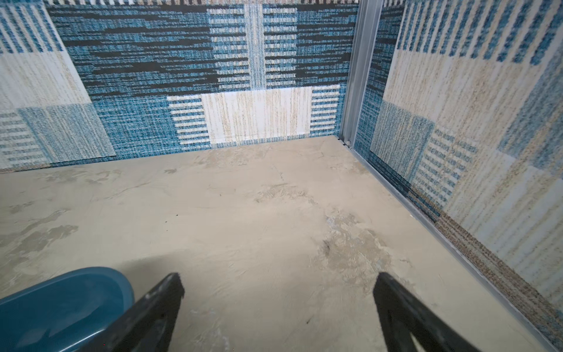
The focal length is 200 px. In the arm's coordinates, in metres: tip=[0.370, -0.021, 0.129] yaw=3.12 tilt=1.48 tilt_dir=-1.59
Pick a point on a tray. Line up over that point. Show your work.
Tray: pixel (61, 304)
Going straight down, the gripper lands: below the image
Error right in the image ≈ -0.171 m
Error up in the image ≈ 0.029 m
Image right, in the arm's axes = (cos(yaw), sin(yaw)) = (cos(3.12), sin(3.12)) = (-1.000, 0.022)
Image up, in the arm's axes = (-sin(yaw), cos(yaw)) = (-0.022, -1.000)
Move = error right × image right + error up × image up = -0.171 × (-1.000, 0.022) + 0.029 × (-0.022, -1.000) = (0.170, -0.033) m
Target = tip + move = (0.370, -0.021) + (0.170, -0.033) = (0.540, -0.054) m
Distance to move = √(0.170² + (-0.033)²) = 0.173 m
Lined up before moving (within 0.02 m)? 0.173 ≥ 0.02, so no
